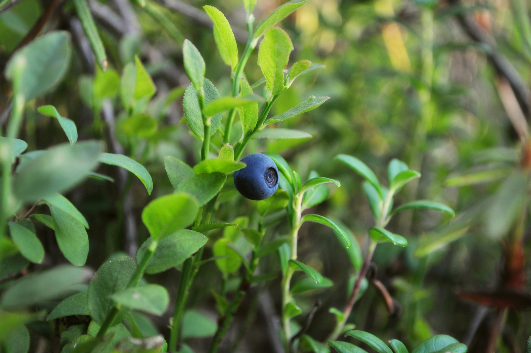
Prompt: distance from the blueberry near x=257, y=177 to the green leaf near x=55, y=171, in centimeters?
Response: That's roughly 4 cm.

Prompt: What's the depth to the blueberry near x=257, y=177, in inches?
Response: Its depth is about 4 in.

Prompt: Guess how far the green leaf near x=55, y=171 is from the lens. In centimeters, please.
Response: I'd estimate 7 cm.

